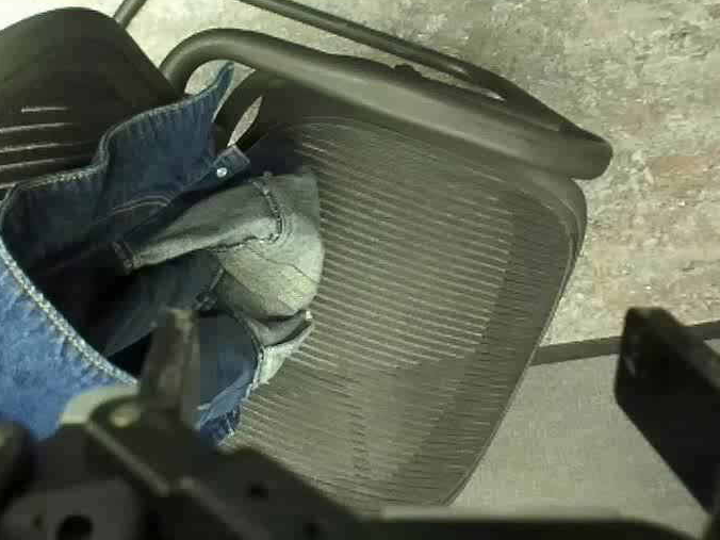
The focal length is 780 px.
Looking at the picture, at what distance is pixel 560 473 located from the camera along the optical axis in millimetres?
1580

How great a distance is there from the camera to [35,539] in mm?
107

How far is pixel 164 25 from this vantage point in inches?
45.36

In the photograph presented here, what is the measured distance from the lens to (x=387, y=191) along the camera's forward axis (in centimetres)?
84.3

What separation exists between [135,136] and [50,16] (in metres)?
0.117

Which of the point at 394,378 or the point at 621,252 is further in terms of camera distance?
the point at 621,252

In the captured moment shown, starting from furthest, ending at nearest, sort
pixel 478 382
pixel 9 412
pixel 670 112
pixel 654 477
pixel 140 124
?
1. pixel 654 477
2. pixel 670 112
3. pixel 478 382
4. pixel 140 124
5. pixel 9 412

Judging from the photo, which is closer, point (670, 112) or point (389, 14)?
point (389, 14)

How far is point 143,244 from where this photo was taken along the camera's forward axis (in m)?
0.480

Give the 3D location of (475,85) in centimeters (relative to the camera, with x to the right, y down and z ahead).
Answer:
(17.2, -28.0, 120.6)

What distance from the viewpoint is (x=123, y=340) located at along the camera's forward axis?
0.450 meters

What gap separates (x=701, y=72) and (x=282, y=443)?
35.83 inches

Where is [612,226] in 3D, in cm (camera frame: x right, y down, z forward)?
(42.6, -7.6, 140.4)

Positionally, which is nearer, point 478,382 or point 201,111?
point 201,111

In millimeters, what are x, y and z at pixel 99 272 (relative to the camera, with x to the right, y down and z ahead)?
(-153, 2, 445)

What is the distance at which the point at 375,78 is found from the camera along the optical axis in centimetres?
57.5

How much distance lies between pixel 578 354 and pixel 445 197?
728 mm

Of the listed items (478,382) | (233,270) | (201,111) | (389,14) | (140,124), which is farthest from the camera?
(389,14)

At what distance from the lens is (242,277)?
66.6cm

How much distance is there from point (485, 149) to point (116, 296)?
30.4cm

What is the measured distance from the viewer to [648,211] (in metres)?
1.405

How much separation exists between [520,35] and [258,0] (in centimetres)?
41.6

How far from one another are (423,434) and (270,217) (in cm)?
47.6
